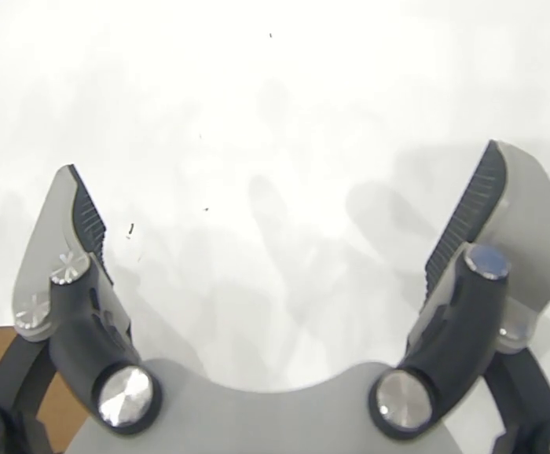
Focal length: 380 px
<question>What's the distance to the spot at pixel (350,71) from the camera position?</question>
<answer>17.9 centimeters.</answer>
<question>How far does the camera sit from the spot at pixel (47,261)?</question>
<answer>8.7 centimeters.</answer>
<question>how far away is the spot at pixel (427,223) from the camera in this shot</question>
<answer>16.0 centimeters.</answer>
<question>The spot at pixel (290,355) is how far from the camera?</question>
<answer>19.7 centimeters.</answer>
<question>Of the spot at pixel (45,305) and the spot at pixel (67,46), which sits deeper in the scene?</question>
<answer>The spot at pixel (67,46).</answer>
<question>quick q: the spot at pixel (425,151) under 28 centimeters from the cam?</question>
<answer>Yes.</answer>
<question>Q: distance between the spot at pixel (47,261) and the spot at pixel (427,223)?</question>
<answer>13.7 centimeters.</answer>
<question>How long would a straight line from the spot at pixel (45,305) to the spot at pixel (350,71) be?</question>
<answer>16.1 centimeters.</answer>
